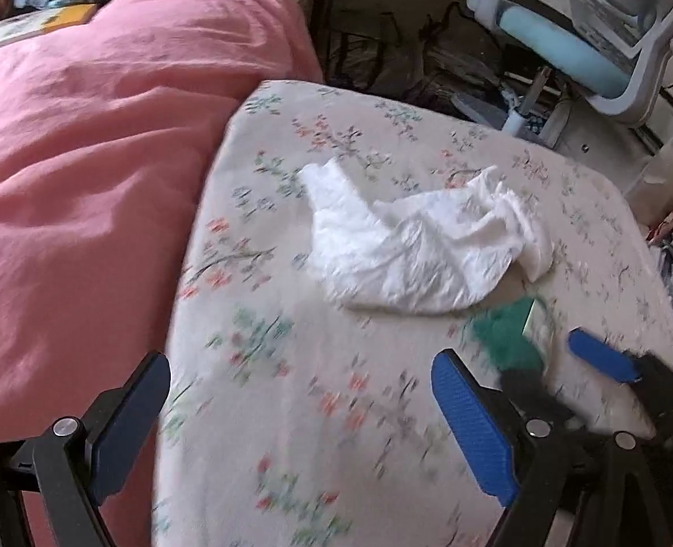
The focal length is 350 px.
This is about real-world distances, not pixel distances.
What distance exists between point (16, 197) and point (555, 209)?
1.427 ft

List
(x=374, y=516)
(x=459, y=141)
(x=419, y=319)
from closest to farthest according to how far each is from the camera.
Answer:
1. (x=374, y=516)
2. (x=419, y=319)
3. (x=459, y=141)

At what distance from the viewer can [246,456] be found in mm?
137

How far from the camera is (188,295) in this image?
17.2 centimetres

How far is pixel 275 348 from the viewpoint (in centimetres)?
16.8

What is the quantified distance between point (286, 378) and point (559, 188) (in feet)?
1.132

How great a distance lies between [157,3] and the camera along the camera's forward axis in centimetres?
28.9

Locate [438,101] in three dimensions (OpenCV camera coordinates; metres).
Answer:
(0.357, -0.574, 1.062)

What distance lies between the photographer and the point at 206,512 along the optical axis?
11.8 centimetres

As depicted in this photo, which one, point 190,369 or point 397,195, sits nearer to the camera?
point 190,369

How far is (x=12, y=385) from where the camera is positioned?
107 mm

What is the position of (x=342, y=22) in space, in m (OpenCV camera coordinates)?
(0.046, -0.894, 1.034)

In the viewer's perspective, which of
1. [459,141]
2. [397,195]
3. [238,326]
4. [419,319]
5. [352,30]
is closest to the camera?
[238,326]

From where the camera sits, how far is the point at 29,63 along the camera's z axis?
0.178 m

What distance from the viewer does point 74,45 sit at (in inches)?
8.26

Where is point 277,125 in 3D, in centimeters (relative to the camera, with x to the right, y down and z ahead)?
(-4.4, -11.4, 25.5)

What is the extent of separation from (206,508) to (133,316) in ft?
0.347

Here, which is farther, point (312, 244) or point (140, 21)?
point (140, 21)

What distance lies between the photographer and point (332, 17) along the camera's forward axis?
1.040 metres

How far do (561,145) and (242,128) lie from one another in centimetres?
110.2

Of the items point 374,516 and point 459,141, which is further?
point 459,141

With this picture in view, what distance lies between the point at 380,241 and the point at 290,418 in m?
0.097

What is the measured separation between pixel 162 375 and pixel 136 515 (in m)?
0.109
